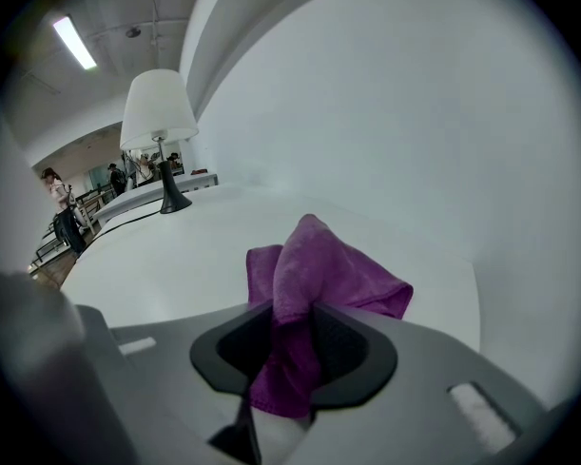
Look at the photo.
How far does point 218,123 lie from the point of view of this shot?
Maybe 64.7 cm.
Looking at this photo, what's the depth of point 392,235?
20.4 cm, roughly.
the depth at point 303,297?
Close to 10.2 cm.
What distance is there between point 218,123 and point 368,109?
I get 83.6 cm.
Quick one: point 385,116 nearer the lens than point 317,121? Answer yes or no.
Yes
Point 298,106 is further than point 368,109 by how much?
By about 9.9 cm.
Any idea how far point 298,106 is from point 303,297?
Around 36.9 cm.
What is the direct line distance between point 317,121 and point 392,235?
Somewhere around 26.0 cm.
